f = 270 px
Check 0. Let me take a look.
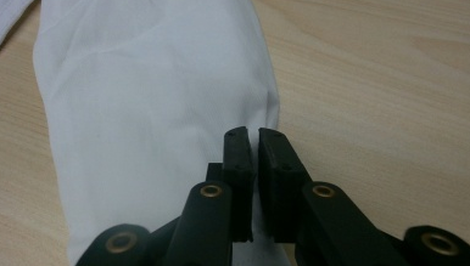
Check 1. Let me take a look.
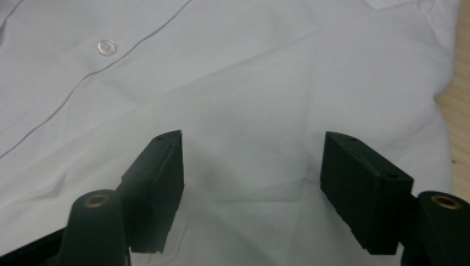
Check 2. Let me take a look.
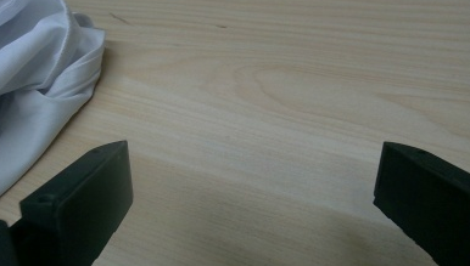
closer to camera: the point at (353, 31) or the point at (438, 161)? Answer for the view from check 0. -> The point at (438, 161)
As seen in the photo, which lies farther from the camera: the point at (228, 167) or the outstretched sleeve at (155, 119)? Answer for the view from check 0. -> The outstretched sleeve at (155, 119)
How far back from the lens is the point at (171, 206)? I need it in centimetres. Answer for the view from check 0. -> Roughly 9.2 cm
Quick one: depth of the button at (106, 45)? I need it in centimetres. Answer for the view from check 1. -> Roughly 16.8 cm
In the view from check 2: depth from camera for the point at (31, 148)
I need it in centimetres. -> Roughly 14.6 cm
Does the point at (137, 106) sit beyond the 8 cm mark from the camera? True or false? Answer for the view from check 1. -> True
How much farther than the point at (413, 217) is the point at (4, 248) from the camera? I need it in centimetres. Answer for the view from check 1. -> Roughly 4.2 cm
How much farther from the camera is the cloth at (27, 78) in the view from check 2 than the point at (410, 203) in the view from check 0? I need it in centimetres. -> 4.1 cm
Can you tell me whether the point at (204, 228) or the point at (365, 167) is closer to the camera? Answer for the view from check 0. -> The point at (204, 228)
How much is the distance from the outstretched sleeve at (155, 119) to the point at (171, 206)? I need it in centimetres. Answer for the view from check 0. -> Roughly 3.5 cm
